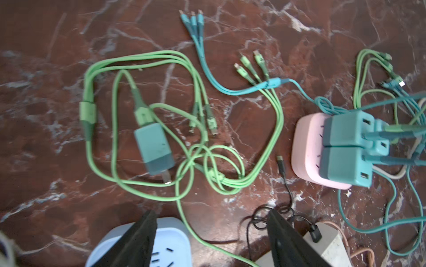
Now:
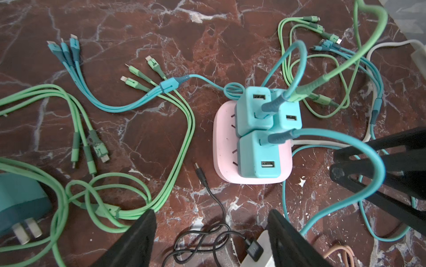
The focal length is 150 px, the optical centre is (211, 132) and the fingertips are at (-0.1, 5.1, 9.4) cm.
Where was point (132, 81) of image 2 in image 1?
[243, 71]
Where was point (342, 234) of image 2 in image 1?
[367, 240]
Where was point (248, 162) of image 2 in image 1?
[343, 169]
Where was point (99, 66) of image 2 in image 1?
[216, 47]
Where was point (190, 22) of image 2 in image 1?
[291, 28]
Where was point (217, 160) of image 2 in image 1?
[303, 159]
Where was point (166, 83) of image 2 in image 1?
[273, 81]
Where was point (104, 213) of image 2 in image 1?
[216, 176]
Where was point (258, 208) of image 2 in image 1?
[314, 204]
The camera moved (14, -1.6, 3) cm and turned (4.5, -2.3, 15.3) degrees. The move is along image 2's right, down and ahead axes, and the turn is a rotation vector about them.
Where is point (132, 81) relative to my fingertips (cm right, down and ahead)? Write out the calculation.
Same point in image 1: (243, 71)
Lens distortion: small
Without the rotation = (243, 71) rotated by (-4.5, 2.3, -15.3) degrees = (233, 77)
Parallax in x = 233 - 132 = 101 px
Pixels from centre = 233 - 211 = 22 px
Depth = (focal length * move right - pixels from centre * move ahead) / parallax = (150 * 14 - 22 * 3) / 101 = (2100 - 66) / 101 = 2034 / 101 = 20.1 cm
Right of the camera ~ -10.6 cm
Down from the camera ~ -6.3 cm
From the fingertips = (right, down, depth) - fingertips = (-10.6, -6.3, 20.1) - (-0.1, 5.1, 9.4) = (-10.5, -11.4, 10.7) cm
Between the fingers? no
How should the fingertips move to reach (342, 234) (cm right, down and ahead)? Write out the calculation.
Same point in image 1: (367, 240)
Lens distortion: small
Without the rotation = (367, 240) rotated by (-4.5, 2.3, -15.3) degrees = (416, 213)
Parallax in x = 416 - 342 = 74 px
Pixels from centre = 416 - 211 = 205 px
Depth = (focal length * move right - pixels from centre * move ahead) / parallax = (150 * 14 - 205 * 3) / 74 = (2100 - 615) / 74 = 1485 / 74 = 20.1 cm
Right of the camera ~ 17.6 cm
Down from the camera ~ 12.8 cm
From the fingertips = (right, down, depth) - fingertips = (17.6, 12.8, 20.1) - (-0.1, 5.1, 9.4) = (17.7, 7.7, 10.7) cm
Between the fingers? no
